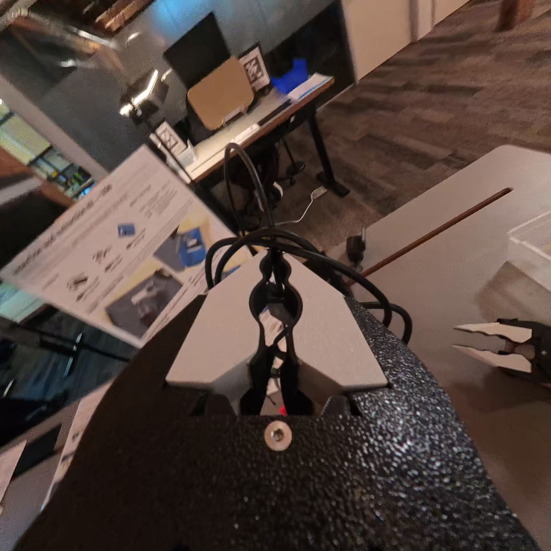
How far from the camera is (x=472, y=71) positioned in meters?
2.292

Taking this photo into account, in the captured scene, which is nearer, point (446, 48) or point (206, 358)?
point (206, 358)

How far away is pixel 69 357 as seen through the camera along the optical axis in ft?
8.996

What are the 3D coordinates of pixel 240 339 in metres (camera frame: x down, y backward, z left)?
(0.021, -0.077, 0.012)

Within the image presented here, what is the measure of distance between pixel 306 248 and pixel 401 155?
8.138 ft

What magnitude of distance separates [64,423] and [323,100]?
14.571 ft

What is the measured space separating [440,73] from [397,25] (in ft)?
4.635

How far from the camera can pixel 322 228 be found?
2.010 m

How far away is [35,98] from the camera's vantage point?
2.636 metres

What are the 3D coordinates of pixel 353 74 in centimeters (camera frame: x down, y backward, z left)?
(-294.1, -337.8, -114.7)

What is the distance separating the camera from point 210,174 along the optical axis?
1.615 m

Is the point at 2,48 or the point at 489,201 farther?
the point at 2,48

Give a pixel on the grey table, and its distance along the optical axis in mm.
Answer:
(432, 268), 645 mm

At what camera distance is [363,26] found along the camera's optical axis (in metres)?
3.083

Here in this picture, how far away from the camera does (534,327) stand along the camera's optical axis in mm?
386

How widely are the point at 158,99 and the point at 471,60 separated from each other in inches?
125.79

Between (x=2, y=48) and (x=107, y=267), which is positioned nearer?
(x=107, y=267)

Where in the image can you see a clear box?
[533, 238]

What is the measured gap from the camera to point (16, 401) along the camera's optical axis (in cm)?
159.7
